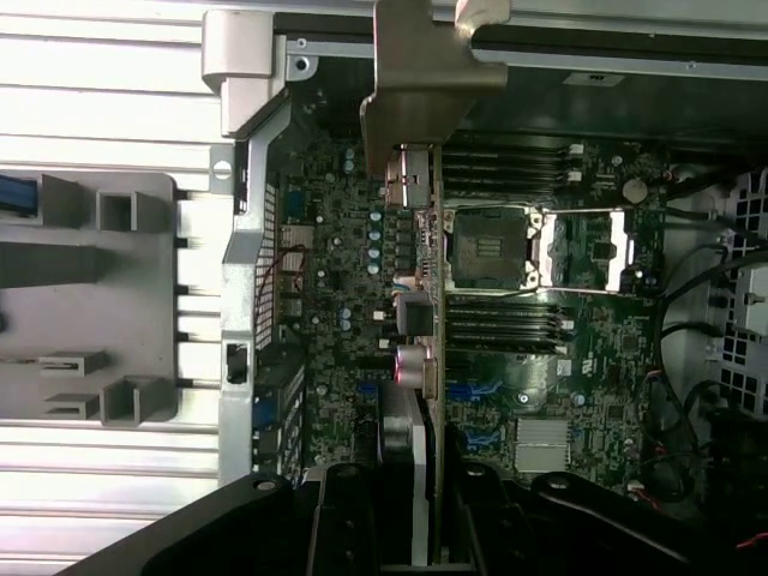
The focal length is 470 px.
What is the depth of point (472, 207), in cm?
37.2
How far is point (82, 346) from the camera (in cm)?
39.0
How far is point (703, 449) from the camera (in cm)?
36.3
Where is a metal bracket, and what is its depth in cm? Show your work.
Pixel: (430, 78)
Edges: (376, 88), (503, 88)
Span in the image = 503 - 376 = 127 px
Real span ≈ 2.6 cm
Distance = focal length · real span / span in the image = 470 · 2.6 / 127 = 9.6 cm
